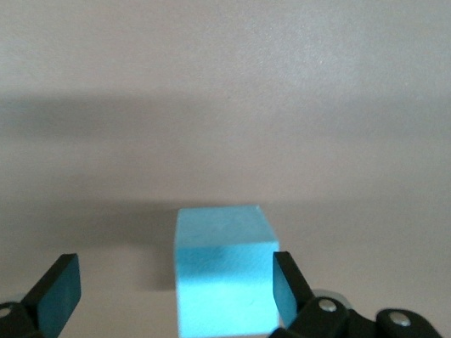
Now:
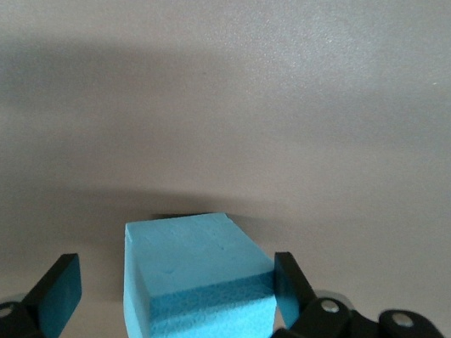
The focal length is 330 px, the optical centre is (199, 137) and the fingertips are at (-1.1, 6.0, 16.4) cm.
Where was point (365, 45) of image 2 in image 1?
[348, 61]
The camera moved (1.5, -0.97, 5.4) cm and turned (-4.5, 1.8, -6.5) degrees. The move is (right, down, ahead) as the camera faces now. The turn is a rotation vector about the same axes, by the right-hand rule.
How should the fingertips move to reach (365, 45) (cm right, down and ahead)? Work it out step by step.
In image 1: (348, 61)
Lens distortion: small
Without the rotation = (348, 61) rotated by (4.5, -1.8, 6.5) degrees = (348, 52)
Shift in x = 348 - 365 = -17 px
Pixels from centre = 348 - 199 = 149 px
Depth = (focal length · move right - pixels from centre · move ahead) / shift = (330 · 1.5 - 149 · 5.4) / (-17) = (495 - 804.6) / (-17) = -309.6 / (-17) = 18.2 cm
Right of the camera = (x - centre x) · depth / focal length = (365 - 199) · 18.2 / 330 = 9.2 cm
Down from the camera = (y - centre y) · depth / focal length = (45 - 137) · 18.2 / 330 = -5.1 cm
From the fingertips = (right, down, depth) - fingertips = (9.2, -5.1, 18.2) - (-1.1, 6.0, 16.4) = (10.3, -11.1, 1.8) cm
Between the fingers? no
